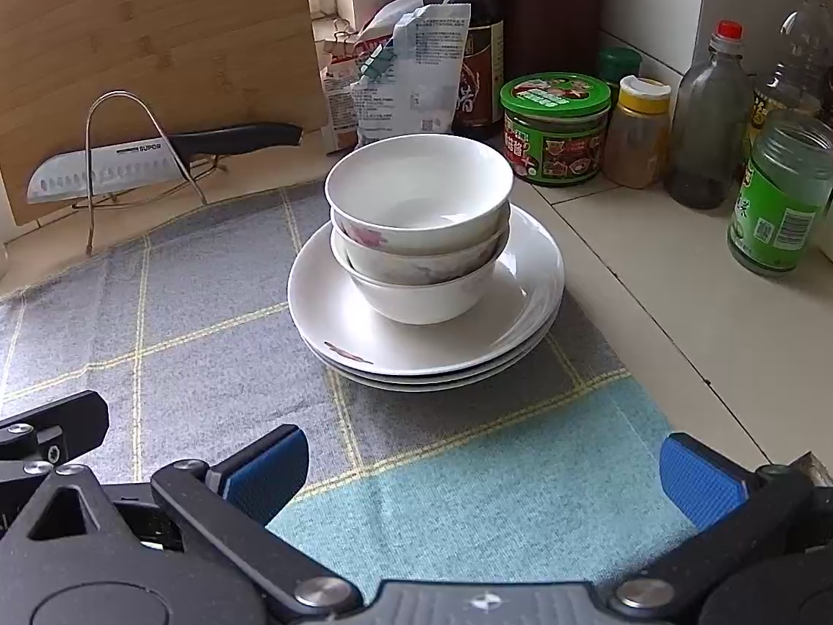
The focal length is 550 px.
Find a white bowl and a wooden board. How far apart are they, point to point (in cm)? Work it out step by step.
White bowl: pixel (413, 192), depth ≈ 34.8 cm
Wooden board: pixel (188, 9), depth ≈ 39.7 cm
Gap across the image ≈ 30.4 cm
Depth gap = 39.7 - 34.8 = 4.9 cm
Distance = sqrt(gap across the image^2 + depth gap^2) = sqrt(30.4^2 + 4.9^2) = 30.8 cm
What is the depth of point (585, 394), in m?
0.339
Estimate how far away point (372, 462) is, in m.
0.307
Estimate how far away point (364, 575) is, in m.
0.259
